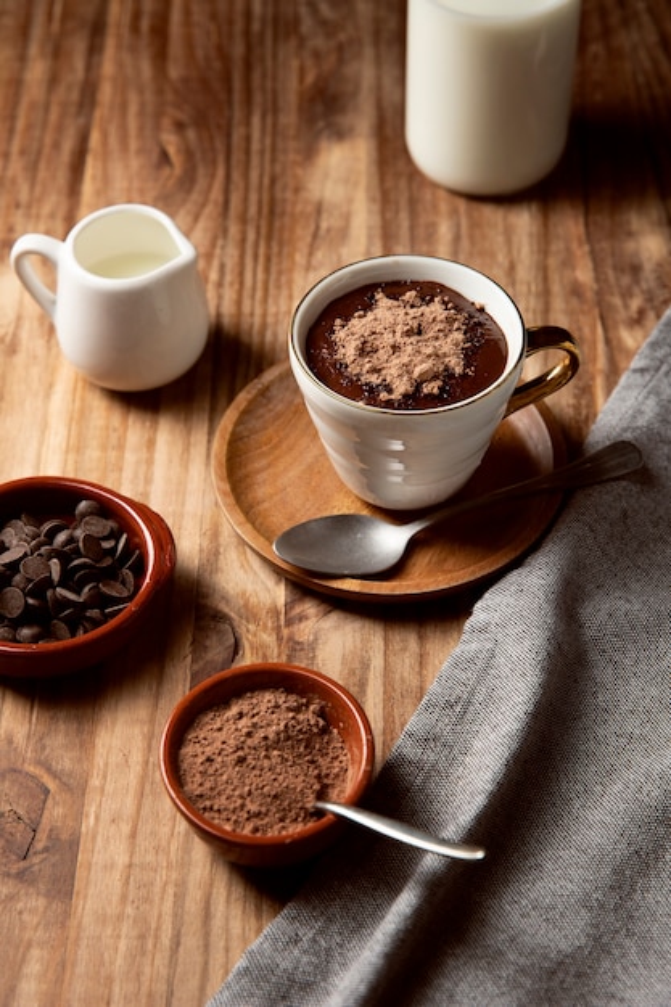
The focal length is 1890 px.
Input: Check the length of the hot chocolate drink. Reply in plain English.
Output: Best guess, 3.0 inches.
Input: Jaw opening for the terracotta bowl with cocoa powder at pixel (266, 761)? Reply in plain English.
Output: 2.9 inches or so.
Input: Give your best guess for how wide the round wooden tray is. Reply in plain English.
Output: Something like 5.3 inches.
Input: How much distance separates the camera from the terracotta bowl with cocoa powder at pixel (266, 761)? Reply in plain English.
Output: Its depth is about 25.5 inches.
